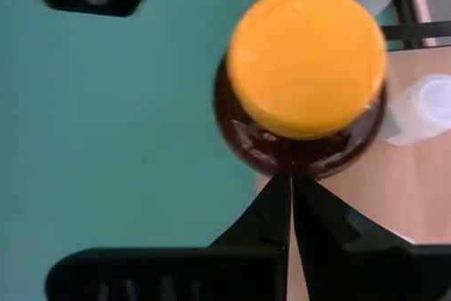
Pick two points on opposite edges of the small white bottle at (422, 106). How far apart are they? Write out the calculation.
Real span ~ 3.1 cm
Endpoints: (412, 85), (437, 135)
Apparent span = sqrt((437 - 412)**2 + (135 - 85)**2) = 56 px
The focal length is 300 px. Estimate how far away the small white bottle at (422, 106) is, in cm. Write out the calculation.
Depth = focal length * real span / apparent span = 300 * 3.1 / 56 = 16.6 cm
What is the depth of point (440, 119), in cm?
15.6
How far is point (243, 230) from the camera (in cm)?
6.4
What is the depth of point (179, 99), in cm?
38.7
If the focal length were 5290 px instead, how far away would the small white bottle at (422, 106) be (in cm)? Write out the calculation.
Depth = focal length * real span / apparent span = 5290 * 3.1 / 56 = 292.8 cm
